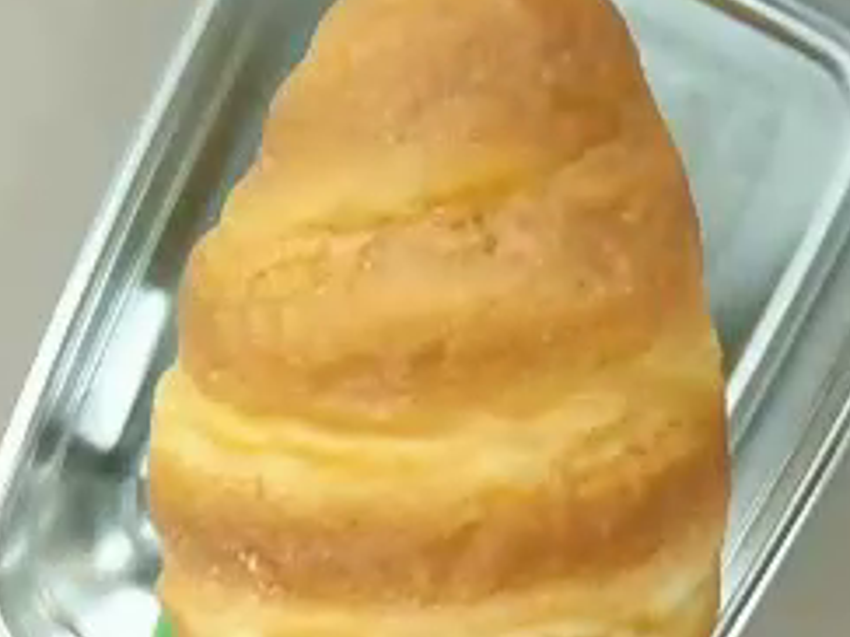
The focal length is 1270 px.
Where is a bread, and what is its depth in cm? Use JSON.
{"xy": [442, 421], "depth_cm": 9.8}
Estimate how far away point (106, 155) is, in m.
0.27
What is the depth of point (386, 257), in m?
0.10
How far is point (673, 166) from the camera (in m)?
0.11
